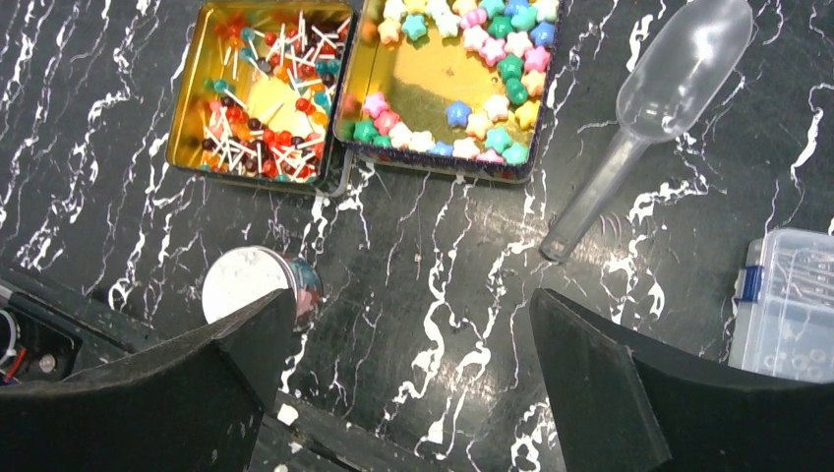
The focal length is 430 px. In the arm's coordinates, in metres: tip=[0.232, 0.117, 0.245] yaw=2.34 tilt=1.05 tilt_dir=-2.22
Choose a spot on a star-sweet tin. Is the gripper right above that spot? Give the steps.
Star-sweet tin: at (438, 74)
Where the gripper would land: (481, 302)
Gap right in the image ≈ -0.031 m
Gap up in the image ≈ 0.214 m
Image right, in the arm's axes = (cos(yaw), sin(yaw)) = (cos(2.34), sin(2.34)) = (-0.696, 0.718)
Image up, in the arm's axes = (-sin(yaw), cos(yaw)) = (-0.718, -0.696)
Move = gap right × image right + gap up × image up = -0.031 × (-0.696, 0.718) + 0.214 × (-0.718, -0.696) = (-0.132, -0.171) m
Goal = tip + move = (0.232, 0.117) + (-0.132, -0.171) = (0.100, -0.054) m
Distance to move = √((-0.132)² + (-0.171)²) = 0.216 m
Lined up (within 0.02 m)? 0.216 ≥ 0.02, so no
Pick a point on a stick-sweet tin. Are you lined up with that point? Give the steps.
Stick-sweet tin: at (261, 98)
Where the gripper would land: (481, 302)
Gap right in the image ≈ -0.221 m
Gap up in the image ≈ 0.216 m
Image right, in the arm's axes = (cos(yaw), sin(yaw)) = (cos(2.34), sin(2.34)) = (-0.696, 0.718)
Image up, in the arm's axes = (-sin(yaw), cos(yaw)) = (-0.718, -0.696)
Move = gap right × image right + gap up × image up = -0.221 × (-0.696, 0.718) + 0.216 × (-0.718, -0.696) = (-0.001, -0.309) m
Goal = tip + move = (0.232, 0.117) + (-0.001, -0.309) = (0.231, -0.192) m
Distance to move = √((-0.001)² + (-0.309)²) = 0.309 m
Lined up (within 0.02 m)? 0.309 ≥ 0.02, so no
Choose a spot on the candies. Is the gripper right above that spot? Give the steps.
Candies: at (458, 113)
Where the gripper would land: (481, 302)
Gap right in the image ≈ -0.012 m
Gap up in the image ≈ 0.166 m
Image right, in the arm's axes = (cos(yaw), sin(yaw)) = (cos(2.34), sin(2.34)) = (-0.696, 0.718)
Image up, in the arm's axes = (-sin(yaw), cos(yaw)) = (-0.718, -0.696)
Move = gap right × image right + gap up × image up = -0.012 × (-0.696, 0.718) + 0.166 × (-0.718, -0.696) = (-0.111, -0.124) m
Goal = tip + move = (0.232, 0.117) + (-0.111, -0.124) = (0.121, -0.007) m
Distance to move = √((-0.111)² + (-0.124)²) = 0.166 m
Lined up (within 0.02 m)? 0.166 ≥ 0.02, so no
